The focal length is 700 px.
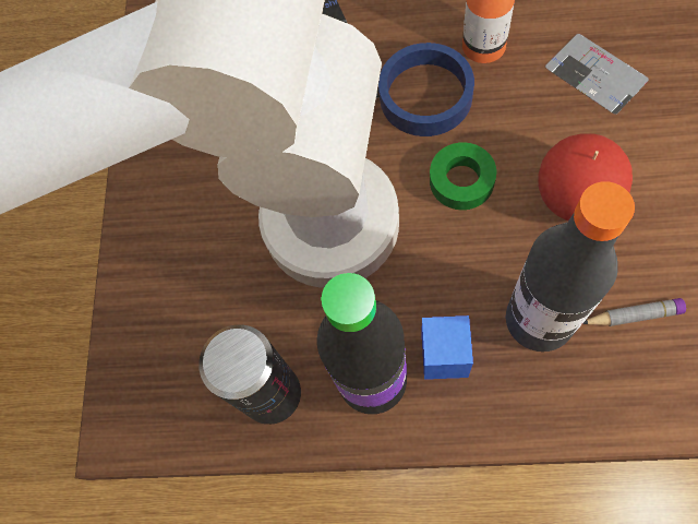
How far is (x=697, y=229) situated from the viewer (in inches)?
24.78

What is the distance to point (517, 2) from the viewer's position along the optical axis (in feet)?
2.409

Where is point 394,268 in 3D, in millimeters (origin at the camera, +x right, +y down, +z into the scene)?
(41, 5, 643)

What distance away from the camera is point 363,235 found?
0.619 m

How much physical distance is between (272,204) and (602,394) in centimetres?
31.8

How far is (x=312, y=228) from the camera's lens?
0.580 metres

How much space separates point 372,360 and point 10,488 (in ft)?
3.322

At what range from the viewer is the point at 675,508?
3.602ft

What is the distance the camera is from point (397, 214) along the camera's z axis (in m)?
0.627

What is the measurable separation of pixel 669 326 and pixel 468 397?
0.183m

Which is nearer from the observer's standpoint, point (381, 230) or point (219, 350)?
point (219, 350)

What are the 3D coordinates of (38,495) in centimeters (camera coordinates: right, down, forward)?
(-52.8, 39.7, 119.4)

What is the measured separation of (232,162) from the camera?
1.484 feet

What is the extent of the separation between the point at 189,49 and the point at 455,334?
30.8 cm

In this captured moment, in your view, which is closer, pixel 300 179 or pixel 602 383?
pixel 300 179

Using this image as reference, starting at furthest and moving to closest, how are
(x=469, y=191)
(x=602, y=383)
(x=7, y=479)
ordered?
(x=7, y=479) > (x=469, y=191) > (x=602, y=383)

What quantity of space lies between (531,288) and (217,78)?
0.869ft

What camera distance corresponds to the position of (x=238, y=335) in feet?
1.616

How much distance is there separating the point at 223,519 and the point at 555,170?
0.841 m

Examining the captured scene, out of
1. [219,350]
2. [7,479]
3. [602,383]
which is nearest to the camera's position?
[219,350]

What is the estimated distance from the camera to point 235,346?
1.608 ft

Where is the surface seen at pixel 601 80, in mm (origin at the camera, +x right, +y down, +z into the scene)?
(249, -179, 691)

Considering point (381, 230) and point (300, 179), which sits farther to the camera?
point (381, 230)
